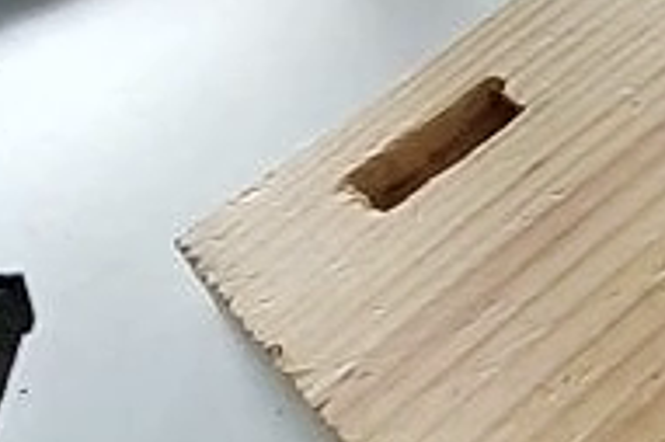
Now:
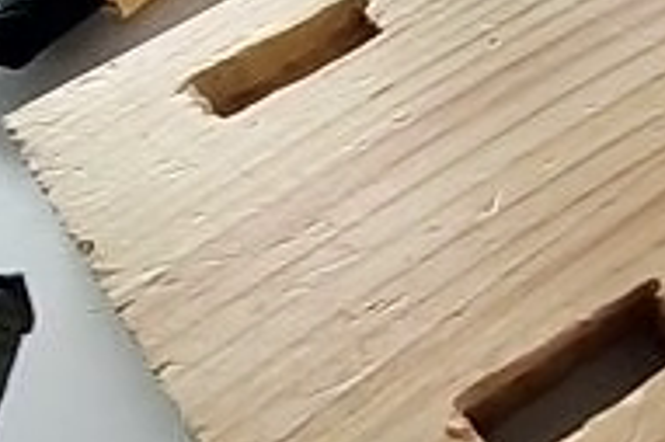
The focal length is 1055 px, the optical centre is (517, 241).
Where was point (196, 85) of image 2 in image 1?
[352, 183]
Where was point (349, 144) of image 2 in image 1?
[515, 222]
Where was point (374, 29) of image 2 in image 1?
[515, 108]
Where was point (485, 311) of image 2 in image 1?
out of view
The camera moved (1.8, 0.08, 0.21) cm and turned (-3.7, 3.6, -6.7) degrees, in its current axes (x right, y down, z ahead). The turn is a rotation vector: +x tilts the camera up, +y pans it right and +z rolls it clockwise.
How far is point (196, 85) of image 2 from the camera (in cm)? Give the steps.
In image 1: (352, 183)
Lens distortion: small
Without the rotation = (352, 183) rotated by (3.7, -3.6, 6.7) degrees = (294, 90)
Disparity in x = 294 - 196 = 98 px
Pixels from centre = 294 - 517 = -223 px
Depth = (focal length * move right - pixels from centre * move ahead) / disparity = (1055 * 1.8 - (-223) * 0.21) / 98 = (1899 - (-46.83)) / 98 = 1945.83 / 98 = 19.9 cm
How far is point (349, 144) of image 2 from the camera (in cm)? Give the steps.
In image 1: (515, 222)
Lens distortion: small
Without the rotation = (515, 222) rotated by (3.7, -3.6, 6.7) degrees = (455, 150)
Disparity in x = 455 - 349 = 106 px
Pixels from centre = 455 - 517 = -62 px
Depth = (focal length * move right - pixels from centre * move ahead) / disparity = (1055 * 1.8 - (-62) * 0.21) / 106 = (1899 - (-13.02)) / 106 = 1912.02 / 106 = 18.0 cm
